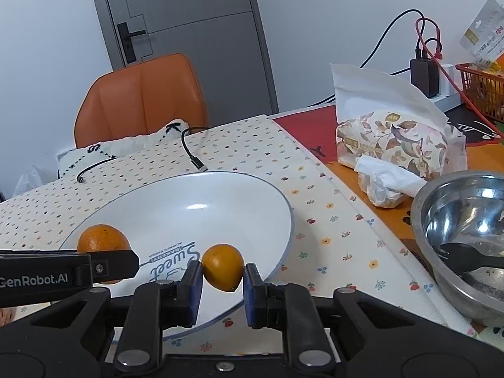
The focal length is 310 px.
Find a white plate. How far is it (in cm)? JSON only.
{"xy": [171, 219], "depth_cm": 31.2}
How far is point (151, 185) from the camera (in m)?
0.327
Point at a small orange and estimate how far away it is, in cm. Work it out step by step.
Position in the image: (221, 261)
Edges: (223, 244), (223, 290)
Apparent size = 290 − 244 = 46 px
True size ≈ 2.2 cm
Distance = focal length × true size ÷ apparent size = 310 × 2.2 ÷ 46 = 14.8 cm
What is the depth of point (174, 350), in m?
0.187
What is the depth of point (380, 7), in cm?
70.5
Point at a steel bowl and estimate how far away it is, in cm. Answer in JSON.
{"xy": [486, 201], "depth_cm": 17.7}
